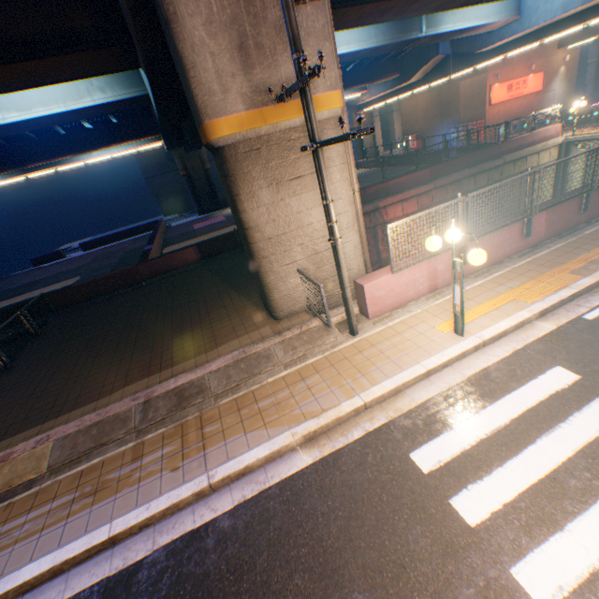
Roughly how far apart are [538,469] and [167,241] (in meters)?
26.1

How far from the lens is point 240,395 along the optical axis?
627cm

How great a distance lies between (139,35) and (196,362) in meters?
7.75

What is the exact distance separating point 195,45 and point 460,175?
19.2 m

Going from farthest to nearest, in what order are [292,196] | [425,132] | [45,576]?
1. [425,132]
2. [292,196]
3. [45,576]

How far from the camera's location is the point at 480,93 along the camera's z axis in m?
28.2

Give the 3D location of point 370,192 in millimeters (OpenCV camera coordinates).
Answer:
(4284, -6497, 18156)

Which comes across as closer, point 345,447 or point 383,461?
point 383,461

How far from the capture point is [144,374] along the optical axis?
24.8ft

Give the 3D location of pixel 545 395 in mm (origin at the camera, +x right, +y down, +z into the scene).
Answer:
(3932, 1535, 4793)

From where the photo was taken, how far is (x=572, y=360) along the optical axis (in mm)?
5242

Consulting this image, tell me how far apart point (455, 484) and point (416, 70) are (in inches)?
1272

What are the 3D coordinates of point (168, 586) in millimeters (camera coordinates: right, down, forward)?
(-1658, 3618, 3777)

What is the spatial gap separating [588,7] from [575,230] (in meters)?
17.3

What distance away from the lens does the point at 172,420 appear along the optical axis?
6.08 metres

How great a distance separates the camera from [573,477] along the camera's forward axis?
3.73 metres

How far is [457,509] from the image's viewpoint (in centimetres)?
373

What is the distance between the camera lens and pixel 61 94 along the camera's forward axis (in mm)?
12102

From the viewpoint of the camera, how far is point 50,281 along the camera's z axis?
22219mm

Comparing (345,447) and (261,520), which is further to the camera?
(345,447)

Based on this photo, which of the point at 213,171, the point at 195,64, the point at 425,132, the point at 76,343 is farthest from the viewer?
the point at 213,171

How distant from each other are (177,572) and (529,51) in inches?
1682

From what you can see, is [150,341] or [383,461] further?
[150,341]
